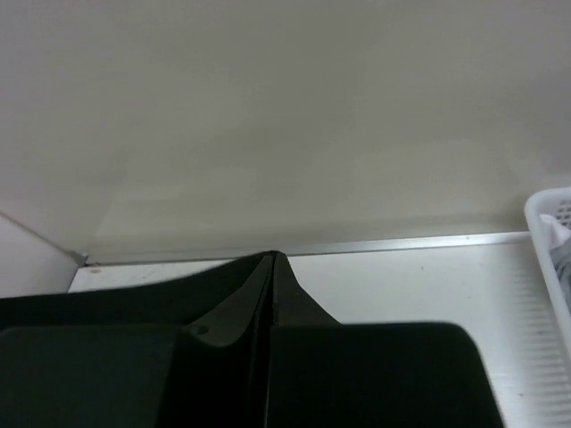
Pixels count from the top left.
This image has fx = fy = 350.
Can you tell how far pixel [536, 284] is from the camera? 20.2 inches.
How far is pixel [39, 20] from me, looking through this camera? 13.9 inches.
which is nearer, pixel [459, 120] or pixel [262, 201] Pixel [459, 120].
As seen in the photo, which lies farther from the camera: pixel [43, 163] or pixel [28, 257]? Pixel [28, 257].
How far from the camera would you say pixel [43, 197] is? 25.9 inches.
